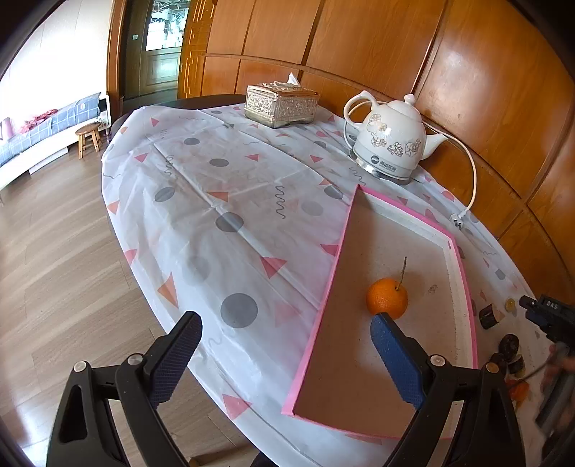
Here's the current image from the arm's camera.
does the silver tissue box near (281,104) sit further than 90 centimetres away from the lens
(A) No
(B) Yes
A
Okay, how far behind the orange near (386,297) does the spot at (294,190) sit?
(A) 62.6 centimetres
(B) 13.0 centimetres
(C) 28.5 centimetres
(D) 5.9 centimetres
B
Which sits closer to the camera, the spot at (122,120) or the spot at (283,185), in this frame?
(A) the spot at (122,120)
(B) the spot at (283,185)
B
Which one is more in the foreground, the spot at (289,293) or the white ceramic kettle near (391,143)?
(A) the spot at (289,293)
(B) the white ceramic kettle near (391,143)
A
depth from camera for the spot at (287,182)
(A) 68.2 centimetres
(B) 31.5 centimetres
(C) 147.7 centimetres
B
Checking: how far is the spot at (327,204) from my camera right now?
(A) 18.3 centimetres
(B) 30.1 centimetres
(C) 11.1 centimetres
B
